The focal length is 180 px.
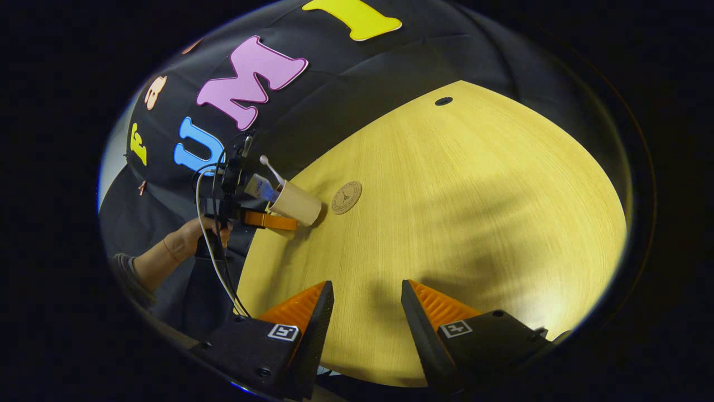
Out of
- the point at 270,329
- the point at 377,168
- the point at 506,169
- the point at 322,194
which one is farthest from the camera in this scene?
the point at 322,194

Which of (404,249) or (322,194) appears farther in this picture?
(322,194)

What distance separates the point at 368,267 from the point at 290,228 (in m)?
0.21

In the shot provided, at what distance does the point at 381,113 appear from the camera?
1.717 ft

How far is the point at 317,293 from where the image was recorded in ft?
0.41

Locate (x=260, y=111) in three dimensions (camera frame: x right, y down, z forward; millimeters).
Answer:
(-325, -357, 453)

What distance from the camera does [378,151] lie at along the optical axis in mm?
422

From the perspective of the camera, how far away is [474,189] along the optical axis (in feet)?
0.64

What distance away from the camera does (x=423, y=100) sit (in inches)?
16.85

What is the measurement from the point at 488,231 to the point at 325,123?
0.58 metres

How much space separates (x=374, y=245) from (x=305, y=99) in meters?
0.52

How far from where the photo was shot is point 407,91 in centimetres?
44.1

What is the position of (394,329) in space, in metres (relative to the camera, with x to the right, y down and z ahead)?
(0.042, 0.161, 0.158)

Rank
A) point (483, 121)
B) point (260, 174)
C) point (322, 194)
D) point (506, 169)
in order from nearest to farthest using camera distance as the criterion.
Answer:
point (506, 169) → point (483, 121) → point (322, 194) → point (260, 174)

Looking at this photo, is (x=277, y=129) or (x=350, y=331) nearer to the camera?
(x=350, y=331)

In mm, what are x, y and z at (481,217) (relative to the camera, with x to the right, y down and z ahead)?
(141, 15, 170)

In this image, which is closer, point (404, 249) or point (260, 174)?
point (404, 249)

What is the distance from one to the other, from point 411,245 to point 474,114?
31.4 cm

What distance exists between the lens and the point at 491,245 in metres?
0.14

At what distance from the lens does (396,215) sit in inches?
10.54

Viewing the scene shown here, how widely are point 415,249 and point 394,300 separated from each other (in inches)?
3.03

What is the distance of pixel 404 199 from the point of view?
0.28 m

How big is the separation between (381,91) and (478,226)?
0.51m
